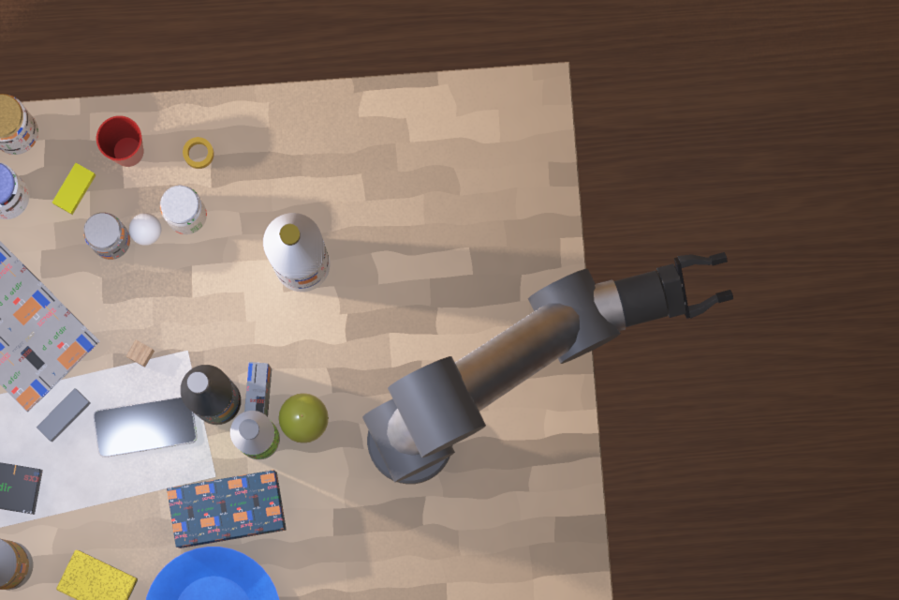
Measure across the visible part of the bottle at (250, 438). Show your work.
Real size ≈ 6.3 cm
Opposite edges: (240, 450), (269, 420)
Size in the image = √((269 − 240)² + (450 − 420)²) = 42 px
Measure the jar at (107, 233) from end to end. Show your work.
Real size ≈ 6.1 cm
Opposite edges: (92, 249), (120, 221)
Size in the image = √((120 − 92)² + (249 − 221)²) = 40 px
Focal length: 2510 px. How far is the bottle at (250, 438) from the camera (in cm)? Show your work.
Distance = focal length × real size / size in the image = 2510 × 6.3 / 42 = 376.5 cm
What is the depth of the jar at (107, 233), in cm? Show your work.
Distance = focal length × real size / size in the image = 2510 × 6.1 / 40 = 382.8 cm
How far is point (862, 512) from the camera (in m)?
4.673
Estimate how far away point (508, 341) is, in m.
3.650
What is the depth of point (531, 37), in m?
4.792
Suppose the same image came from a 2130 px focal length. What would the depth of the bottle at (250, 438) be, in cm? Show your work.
Distance = focal length × real size / size in the image = 2130 × 6.3 / 42 = 319.5 cm
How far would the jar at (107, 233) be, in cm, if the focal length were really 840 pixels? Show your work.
Distance = focal length × real size / size in the image = 840 × 6.1 / 40 = 128.1 cm
